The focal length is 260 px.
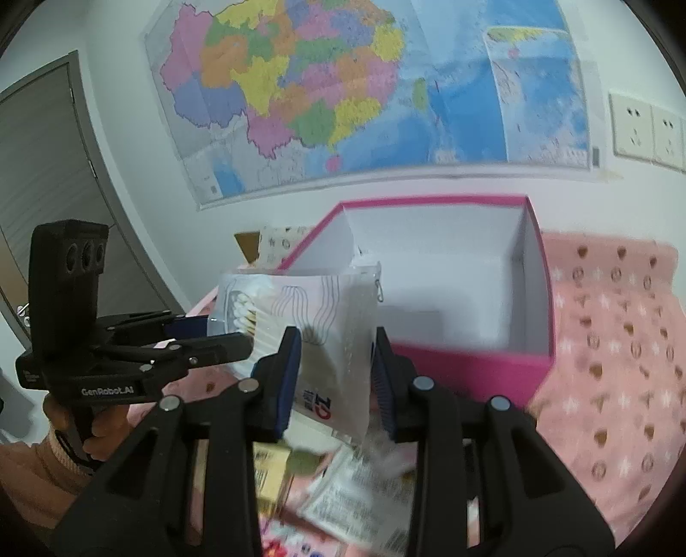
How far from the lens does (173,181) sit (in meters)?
0.722

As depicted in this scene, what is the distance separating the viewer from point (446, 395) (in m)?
0.069

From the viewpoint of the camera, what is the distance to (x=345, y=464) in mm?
180

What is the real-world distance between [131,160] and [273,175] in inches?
34.06

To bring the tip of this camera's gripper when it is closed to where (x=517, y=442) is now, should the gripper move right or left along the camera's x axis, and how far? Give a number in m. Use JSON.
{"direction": "right", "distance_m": 0.050}

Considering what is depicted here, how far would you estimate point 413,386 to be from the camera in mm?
76

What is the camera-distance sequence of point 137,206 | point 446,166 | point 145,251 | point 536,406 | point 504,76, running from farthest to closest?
1. point 145,251
2. point 137,206
3. point 446,166
4. point 504,76
5. point 536,406

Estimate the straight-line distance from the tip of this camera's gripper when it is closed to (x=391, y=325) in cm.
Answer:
21.1

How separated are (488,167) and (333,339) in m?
0.322

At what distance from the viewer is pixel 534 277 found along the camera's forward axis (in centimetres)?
22.6

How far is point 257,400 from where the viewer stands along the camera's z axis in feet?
0.238

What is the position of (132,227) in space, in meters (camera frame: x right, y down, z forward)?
(-1.061, -0.219, 1.093)

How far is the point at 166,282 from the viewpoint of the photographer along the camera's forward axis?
1291 mm

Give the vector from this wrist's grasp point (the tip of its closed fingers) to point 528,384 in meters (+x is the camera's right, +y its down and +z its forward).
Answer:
(0.140, 0.047, 0.009)

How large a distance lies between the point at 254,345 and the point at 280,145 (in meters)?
0.404

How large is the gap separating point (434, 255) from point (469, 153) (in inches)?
6.62

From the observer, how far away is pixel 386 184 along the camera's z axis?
0.397 metres

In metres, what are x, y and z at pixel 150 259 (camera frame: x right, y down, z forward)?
(-1.000, -0.053, 1.201)

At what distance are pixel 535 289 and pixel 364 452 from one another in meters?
0.229

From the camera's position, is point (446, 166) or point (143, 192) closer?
point (446, 166)

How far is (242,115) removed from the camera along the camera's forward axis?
44.4 centimetres

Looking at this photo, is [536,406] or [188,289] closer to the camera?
[536,406]

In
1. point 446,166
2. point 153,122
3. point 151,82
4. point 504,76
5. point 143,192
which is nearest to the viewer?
point 504,76

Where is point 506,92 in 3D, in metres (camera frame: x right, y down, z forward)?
(0.215, -0.220, 0.219)

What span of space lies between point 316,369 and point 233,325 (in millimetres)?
74

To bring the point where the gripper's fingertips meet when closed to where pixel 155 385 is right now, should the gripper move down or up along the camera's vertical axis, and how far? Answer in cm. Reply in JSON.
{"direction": "down", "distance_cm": 2.1}
